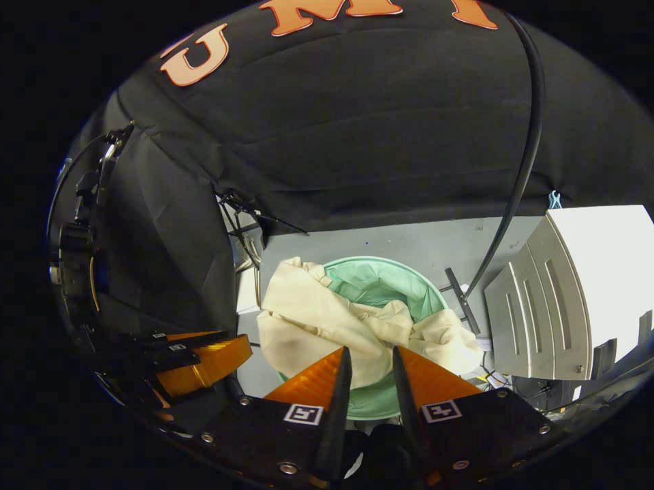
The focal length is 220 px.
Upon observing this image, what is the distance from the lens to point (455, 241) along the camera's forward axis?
90.5 cm

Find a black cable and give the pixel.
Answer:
(526, 156)

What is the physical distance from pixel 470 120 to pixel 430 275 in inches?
29.47

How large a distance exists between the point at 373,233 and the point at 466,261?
483mm

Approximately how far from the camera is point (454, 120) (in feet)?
1.721

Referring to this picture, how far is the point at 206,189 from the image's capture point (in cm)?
78.1

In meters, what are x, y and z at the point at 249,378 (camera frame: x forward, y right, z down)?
(0.873, -0.437, 0.762)

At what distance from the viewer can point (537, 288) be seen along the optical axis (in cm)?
34.1

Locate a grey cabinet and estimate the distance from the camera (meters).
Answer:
(539, 313), 0.318 meters

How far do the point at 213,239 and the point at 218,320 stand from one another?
468mm

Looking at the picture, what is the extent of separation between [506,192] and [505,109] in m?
0.489

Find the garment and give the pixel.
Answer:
(336, 320)

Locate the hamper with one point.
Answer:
(383, 282)

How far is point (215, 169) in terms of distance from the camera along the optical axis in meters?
0.735

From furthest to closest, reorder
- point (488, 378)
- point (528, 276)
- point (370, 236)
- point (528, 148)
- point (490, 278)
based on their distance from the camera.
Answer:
point (370, 236)
point (490, 278)
point (488, 378)
point (528, 276)
point (528, 148)

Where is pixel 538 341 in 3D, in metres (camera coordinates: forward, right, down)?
(0.298, 0.523, 0.285)

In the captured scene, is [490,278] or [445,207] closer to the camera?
[490,278]

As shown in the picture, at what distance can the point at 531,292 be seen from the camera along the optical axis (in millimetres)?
374

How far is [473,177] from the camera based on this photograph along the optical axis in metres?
0.720

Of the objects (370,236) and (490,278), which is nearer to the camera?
(490,278)

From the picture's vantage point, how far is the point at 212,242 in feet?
3.426
